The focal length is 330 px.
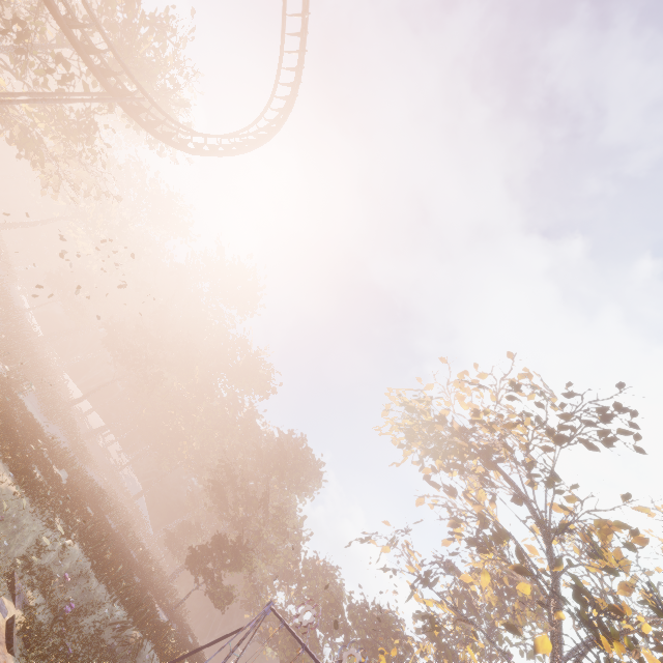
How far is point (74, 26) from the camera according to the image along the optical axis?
1314cm

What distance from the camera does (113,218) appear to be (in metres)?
46.8

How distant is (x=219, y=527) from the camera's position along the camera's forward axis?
70625 mm

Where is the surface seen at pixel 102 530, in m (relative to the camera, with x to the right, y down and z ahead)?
(-16.80, 14.60, 24.27)

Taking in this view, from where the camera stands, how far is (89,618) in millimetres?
15188

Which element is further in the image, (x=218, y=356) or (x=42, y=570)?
(x=218, y=356)

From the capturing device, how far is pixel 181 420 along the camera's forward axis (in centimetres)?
6888

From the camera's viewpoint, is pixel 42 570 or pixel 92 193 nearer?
pixel 42 570

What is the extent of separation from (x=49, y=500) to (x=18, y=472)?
2.61 metres

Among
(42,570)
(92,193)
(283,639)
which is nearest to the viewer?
(42,570)

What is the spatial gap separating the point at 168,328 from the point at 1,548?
46350 millimetres

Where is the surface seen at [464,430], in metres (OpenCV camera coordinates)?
(9.53, 7.08, 23.73)

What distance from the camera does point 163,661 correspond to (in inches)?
694

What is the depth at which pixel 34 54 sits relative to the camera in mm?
18625

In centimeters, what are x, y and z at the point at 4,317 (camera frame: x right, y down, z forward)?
(-3679, -157, 3731)

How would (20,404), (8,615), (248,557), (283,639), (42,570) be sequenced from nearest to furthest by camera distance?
1. (8,615)
2. (42,570)
3. (20,404)
4. (248,557)
5. (283,639)

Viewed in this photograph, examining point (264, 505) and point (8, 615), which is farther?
point (264, 505)

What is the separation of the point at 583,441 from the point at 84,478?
4144 cm

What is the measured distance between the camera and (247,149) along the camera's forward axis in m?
20.7

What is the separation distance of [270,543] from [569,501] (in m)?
46.5

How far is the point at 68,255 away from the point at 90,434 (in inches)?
1541

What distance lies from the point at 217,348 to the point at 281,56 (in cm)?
5086

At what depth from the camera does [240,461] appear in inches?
2336
